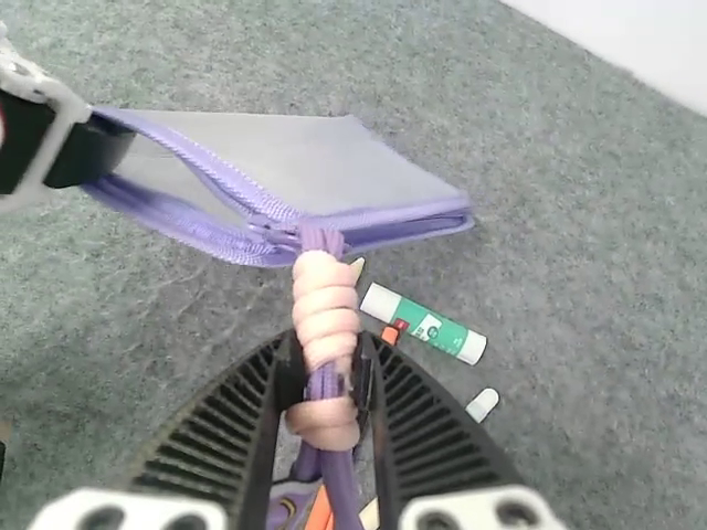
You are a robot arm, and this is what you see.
### Range to the green-and-white glue stick at (426, 322), in cm? Round it. Format: JSON
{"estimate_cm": 31}

### Range to the spot at (199, 75), in cm? Round it. Format: JSON
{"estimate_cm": 40}

### Range to the small white cap at (481, 405), in cm? Round it. Format: JSON
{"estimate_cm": 31}

### Range to the spot at (562, 34), in cm? Round it. Format: JSON
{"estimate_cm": 45}

